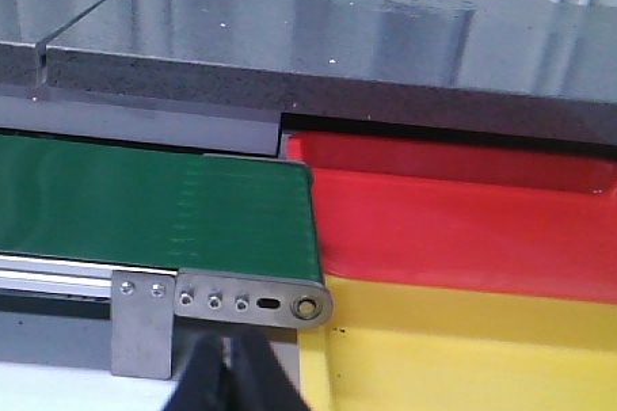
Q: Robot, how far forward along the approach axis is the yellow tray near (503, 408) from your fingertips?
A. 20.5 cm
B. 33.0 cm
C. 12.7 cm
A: A. 20.5 cm
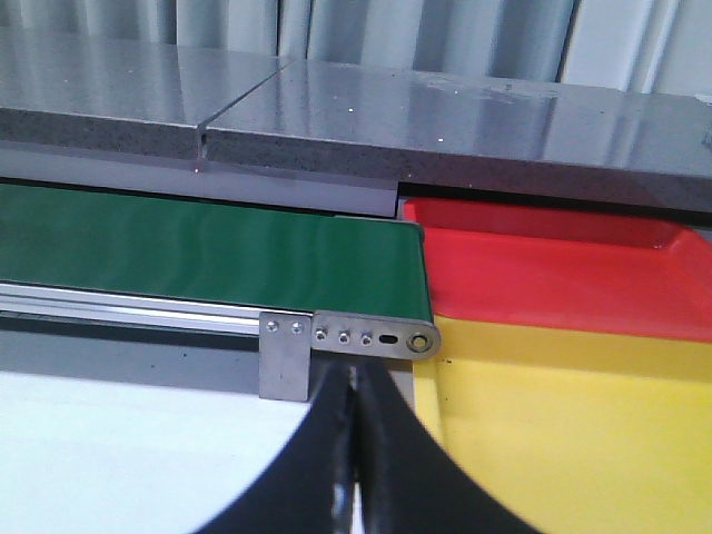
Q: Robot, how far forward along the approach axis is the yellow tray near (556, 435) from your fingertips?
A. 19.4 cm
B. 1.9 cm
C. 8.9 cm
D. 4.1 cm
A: A. 19.4 cm
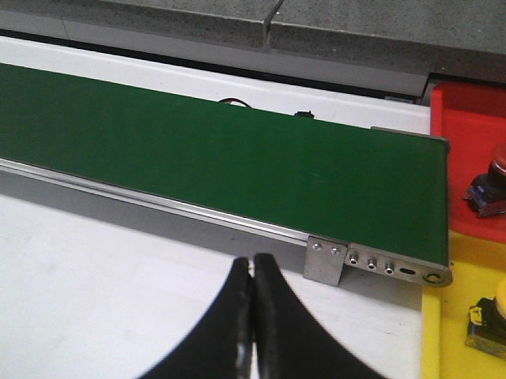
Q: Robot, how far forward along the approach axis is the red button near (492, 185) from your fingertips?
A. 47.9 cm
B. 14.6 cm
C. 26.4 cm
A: C. 26.4 cm
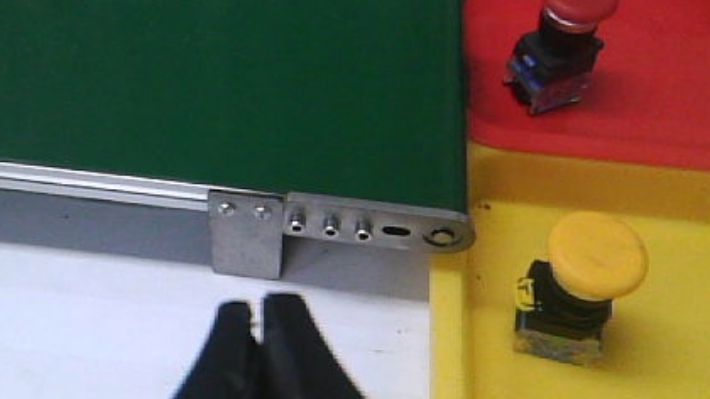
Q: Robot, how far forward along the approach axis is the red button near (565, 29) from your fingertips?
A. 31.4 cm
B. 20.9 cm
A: A. 31.4 cm
